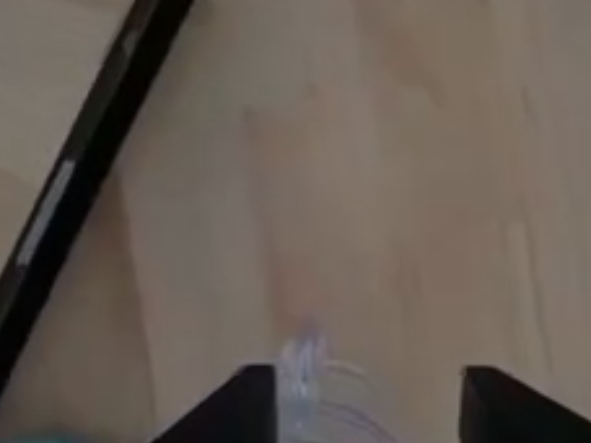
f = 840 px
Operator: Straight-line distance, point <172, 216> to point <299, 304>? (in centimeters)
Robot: 5.6 cm
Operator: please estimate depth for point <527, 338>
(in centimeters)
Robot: 29.2 cm
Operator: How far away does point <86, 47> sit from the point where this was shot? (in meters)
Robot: 0.263 m
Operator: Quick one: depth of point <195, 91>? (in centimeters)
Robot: 30.4 cm
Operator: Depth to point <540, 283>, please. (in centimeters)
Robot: 29.2 cm
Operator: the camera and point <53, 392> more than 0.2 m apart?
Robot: Yes
